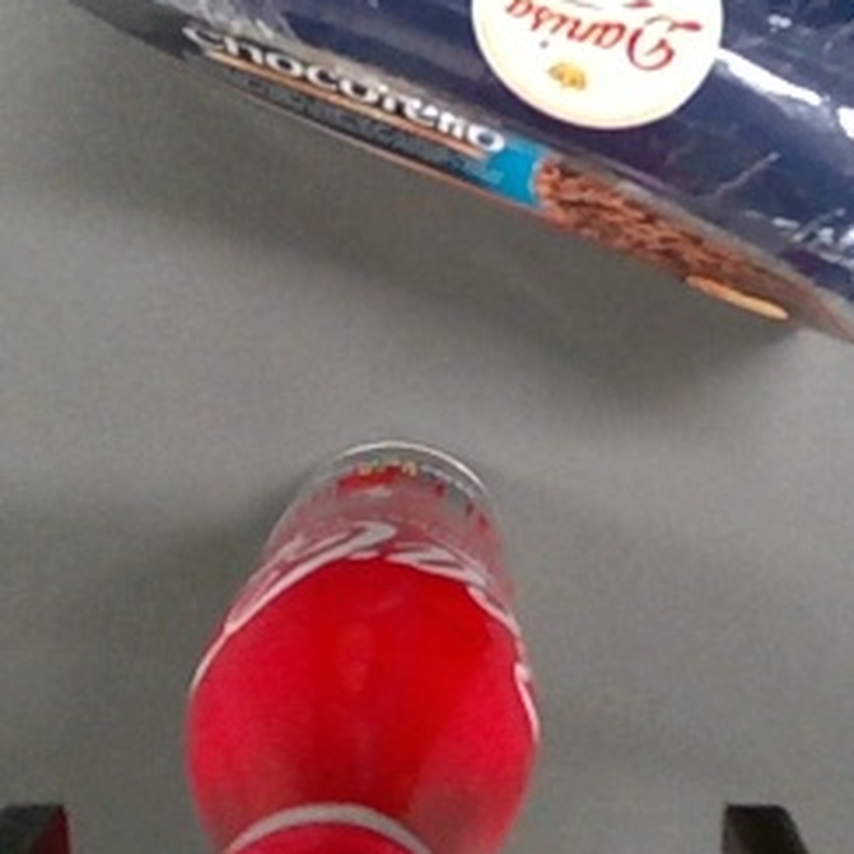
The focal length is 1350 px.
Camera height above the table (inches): 12
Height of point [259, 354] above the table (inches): 0
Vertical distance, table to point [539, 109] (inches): 5
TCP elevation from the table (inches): 6
